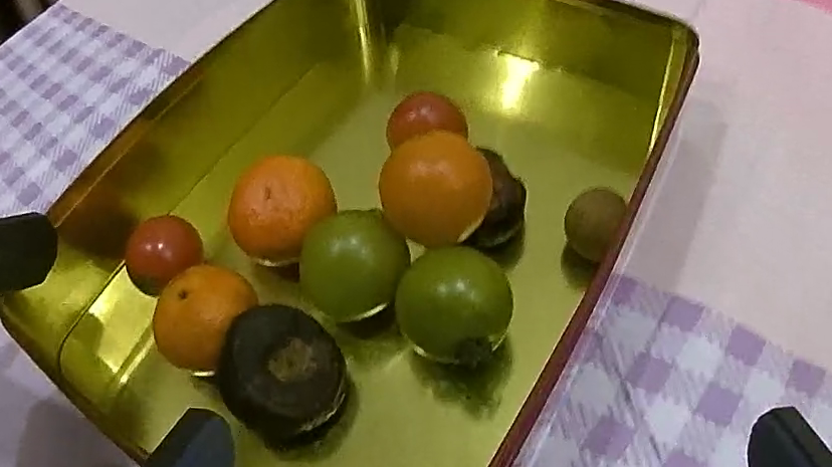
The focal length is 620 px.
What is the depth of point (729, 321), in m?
0.20
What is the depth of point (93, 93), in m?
0.28
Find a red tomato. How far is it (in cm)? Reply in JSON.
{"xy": [164, 246], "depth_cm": 19.1}
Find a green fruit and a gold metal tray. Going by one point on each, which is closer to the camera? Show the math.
Green fruit: at (454, 296), depth: about 16.8 cm
Gold metal tray: at (572, 83), depth: about 26.9 cm
Comparison: 16.8 < 26.9
Answer: green fruit
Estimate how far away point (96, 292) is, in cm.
20.1
